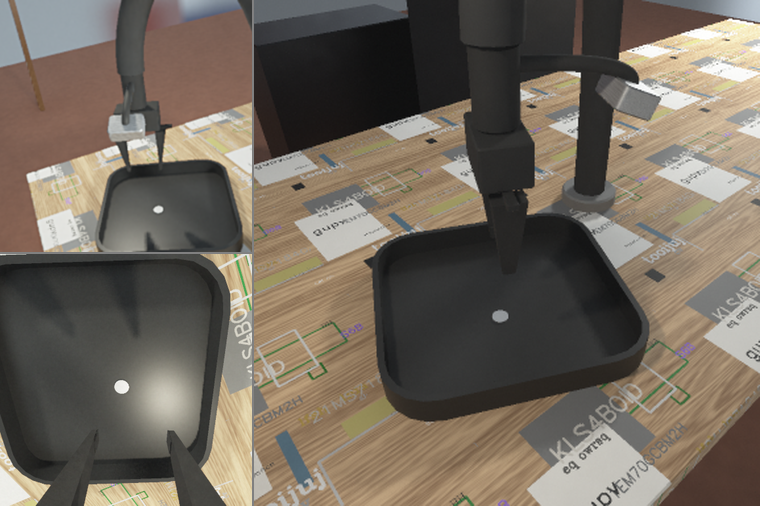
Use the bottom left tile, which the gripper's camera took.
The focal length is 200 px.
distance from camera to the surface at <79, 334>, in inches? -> Estimated at 10.3 inches.
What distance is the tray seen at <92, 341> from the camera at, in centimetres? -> Somewhere near 26.5 centimetres.
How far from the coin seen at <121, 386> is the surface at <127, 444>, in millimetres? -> My estimate is 102 millimetres.
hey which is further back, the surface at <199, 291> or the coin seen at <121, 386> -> the coin seen at <121, 386>
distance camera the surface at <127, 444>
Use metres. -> Its depth is about 0.325 metres.
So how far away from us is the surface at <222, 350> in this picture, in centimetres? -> It's about 23.2 centimetres away.
